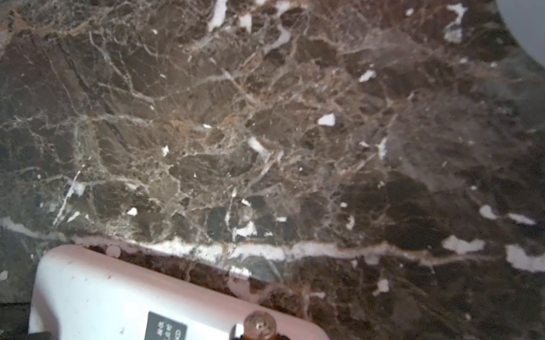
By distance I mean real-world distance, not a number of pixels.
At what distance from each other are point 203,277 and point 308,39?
0.330ft

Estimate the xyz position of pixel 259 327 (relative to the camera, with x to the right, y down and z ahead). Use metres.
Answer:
(-0.004, 0.046, 0.085)

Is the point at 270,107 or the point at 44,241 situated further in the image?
the point at 44,241

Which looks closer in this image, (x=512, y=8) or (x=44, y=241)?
(x=512, y=8)

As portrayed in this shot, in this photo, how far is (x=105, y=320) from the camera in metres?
0.11

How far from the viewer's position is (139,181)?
0.13 metres

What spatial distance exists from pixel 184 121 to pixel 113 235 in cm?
6.2

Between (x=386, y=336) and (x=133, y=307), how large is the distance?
0.09 m

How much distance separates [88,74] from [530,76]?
180 mm

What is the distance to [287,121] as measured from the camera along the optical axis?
0.377 ft

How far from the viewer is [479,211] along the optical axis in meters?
0.10

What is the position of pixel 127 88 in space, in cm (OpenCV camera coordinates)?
(-6.9, -3.6, 13.4)

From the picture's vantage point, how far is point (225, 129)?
0.396 ft

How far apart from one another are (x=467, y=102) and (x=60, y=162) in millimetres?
180

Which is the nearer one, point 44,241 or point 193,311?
point 193,311

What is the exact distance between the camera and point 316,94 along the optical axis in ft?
0.37

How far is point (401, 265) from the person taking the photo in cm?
10.1

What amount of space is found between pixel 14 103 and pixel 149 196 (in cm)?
10.1

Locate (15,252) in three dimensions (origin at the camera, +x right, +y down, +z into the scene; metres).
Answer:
(-0.140, 0.042, 0.145)

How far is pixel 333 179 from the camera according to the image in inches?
4.29

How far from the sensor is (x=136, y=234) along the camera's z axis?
12.8cm
